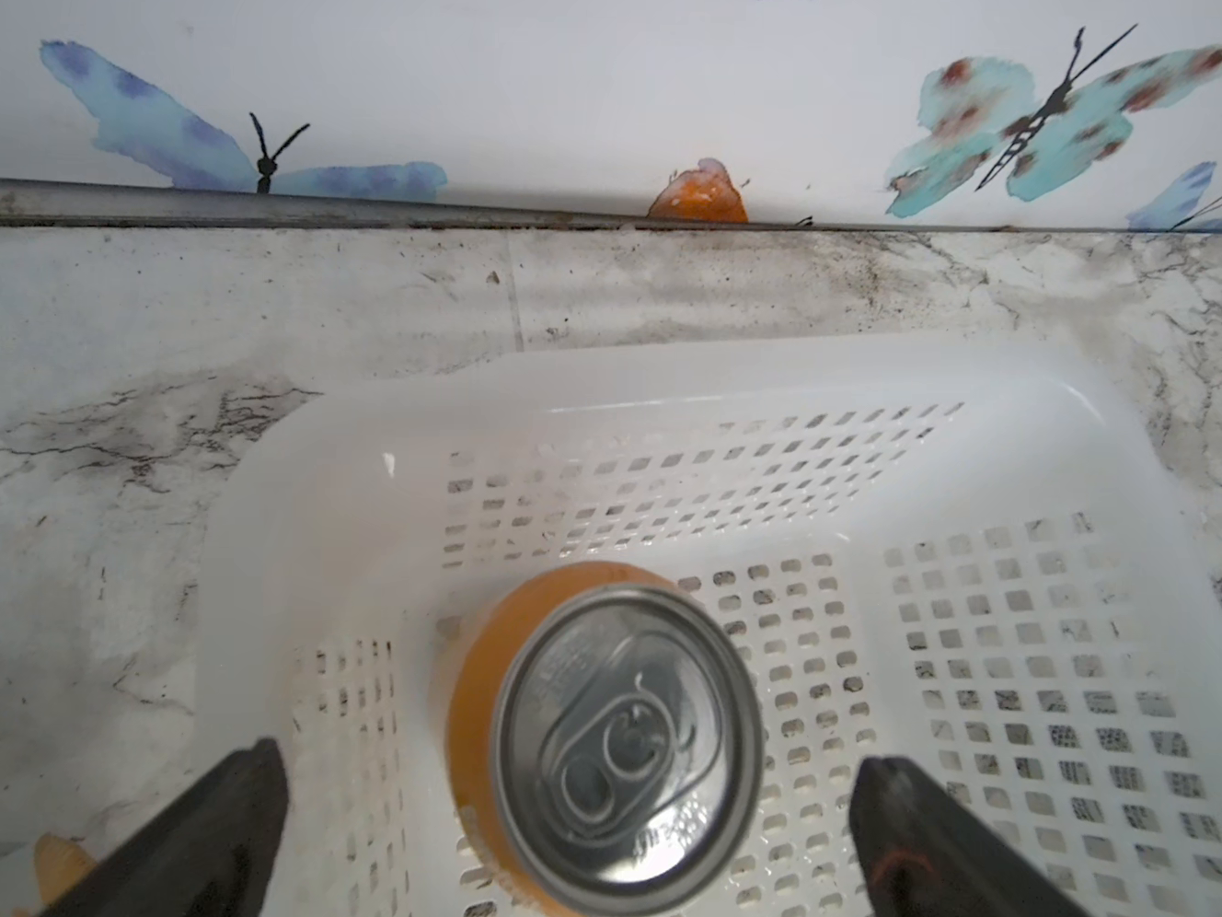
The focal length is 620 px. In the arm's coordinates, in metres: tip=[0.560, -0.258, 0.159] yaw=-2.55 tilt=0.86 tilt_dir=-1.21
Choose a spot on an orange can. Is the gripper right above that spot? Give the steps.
Orange can: at (603, 707)
Spot straight below the gripper: (545, 771)
Offset right in the image ≈ 0.011 m
Offset up in the image ≈ 0.009 m
Image right, in the arm's axes = (cos(yaw), sin(yaw)) = (cos(-2.55), sin(-2.55)) = (-0.830, -0.558)
Image up, in the arm's axes = (-sin(yaw), cos(yaw)) = (0.558, -0.830)
Move = offset right × image right + offset up × image up = 0.011 × (-0.830, -0.558) + 0.009 × (0.558, -0.830) = (-0.004, -0.014) m
Target = tip + move = (0.560, -0.258) + (-0.004, -0.014) = (0.556, -0.272) m
Distance to move = √((-0.004)² + (-0.014)²) = 0.015 m
Lined up (within 0.02 m)? 0.015 < 0.02, so yes
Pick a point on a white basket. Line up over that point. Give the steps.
White basket: at (904, 504)
Spot straight below the gripper: (545, 771)
Offset right in the image ≈ 0.155 m
Offset up in the image ≈ 0.071 m
Image right, in the arm's axes = (cos(yaw), sin(yaw)) = (cos(-2.55), sin(-2.55)) = (-0.830, -0.558)
Image up, in the arm's axes = (-sin(yaw), cos(yaw)) = (0.558, -0.830)
Move = offset right × image right + offset up × image up = 0.155 × (-0.830, -0.558) + 0.071 × (0.558, -0.830) = (-0.089, -0.145) m
Target = tip + move = (0.560, -0.258) + (-0.089, -0.145) = (0.471, -0.403) m
Distance to move = √((-0.089)² + (-0.145)²) = 0.170 m
Lined up before moving (within 0.02 m)? 0.170 ≥ 0.02, so no
